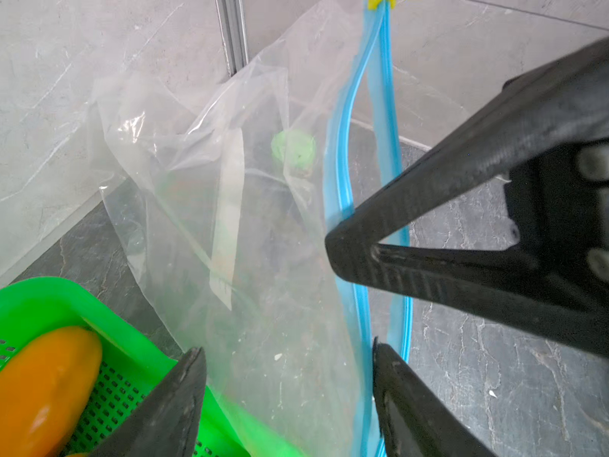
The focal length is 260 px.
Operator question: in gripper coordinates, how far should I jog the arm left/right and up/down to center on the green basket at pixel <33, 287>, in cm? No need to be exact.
22 centimeters left and 6 centimeters down.
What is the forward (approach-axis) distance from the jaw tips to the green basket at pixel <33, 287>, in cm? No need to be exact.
11 centimeters.
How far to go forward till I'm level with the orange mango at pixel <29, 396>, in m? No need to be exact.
0.06 meters.
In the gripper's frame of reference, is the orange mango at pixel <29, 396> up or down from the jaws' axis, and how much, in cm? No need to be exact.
12 centimeters down.
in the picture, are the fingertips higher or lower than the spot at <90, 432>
Higher.
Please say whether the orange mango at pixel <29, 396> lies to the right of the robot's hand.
No.
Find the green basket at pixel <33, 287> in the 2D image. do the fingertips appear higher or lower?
Lower.
